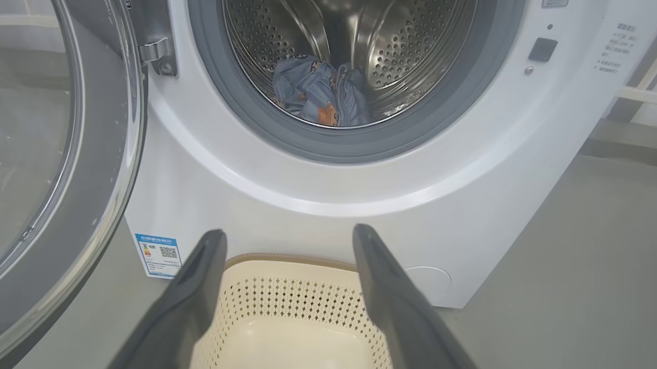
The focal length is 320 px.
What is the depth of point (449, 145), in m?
0.38
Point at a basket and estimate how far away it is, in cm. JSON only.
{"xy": [291, 363], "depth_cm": 48.0}
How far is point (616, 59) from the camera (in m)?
0.29
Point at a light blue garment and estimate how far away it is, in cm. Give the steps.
Position in the image: (317, 89)
Endpoints: (273, 81), (366, 100)
Span in pixels = √((366 - 273)² + (100 - 81)²) = 95 px
Actual span ≈ 15.8 cm
Distance from the camera = focal length · actual span / span in pixels = 320 · 15.8 / 95 = 53.2 cm
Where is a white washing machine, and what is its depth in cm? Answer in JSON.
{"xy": [471, 32], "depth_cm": 32.5}
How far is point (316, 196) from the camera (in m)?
0.43
